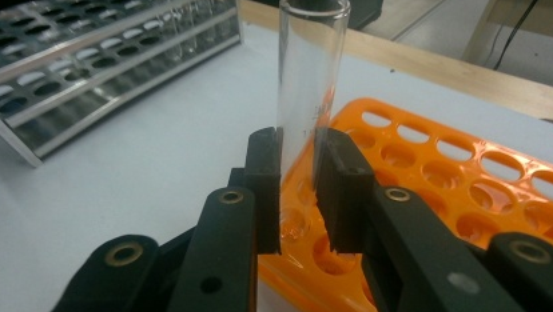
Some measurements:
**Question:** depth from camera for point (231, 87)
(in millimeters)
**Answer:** 286 millimeters

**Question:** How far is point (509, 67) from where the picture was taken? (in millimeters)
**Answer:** 1536 millimeters

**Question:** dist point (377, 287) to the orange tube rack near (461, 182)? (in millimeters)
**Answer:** 96 millimeters

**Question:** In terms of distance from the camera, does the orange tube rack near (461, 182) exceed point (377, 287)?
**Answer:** yep

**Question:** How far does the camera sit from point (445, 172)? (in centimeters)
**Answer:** 14.5 centimeters

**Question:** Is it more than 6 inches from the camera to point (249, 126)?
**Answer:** yep

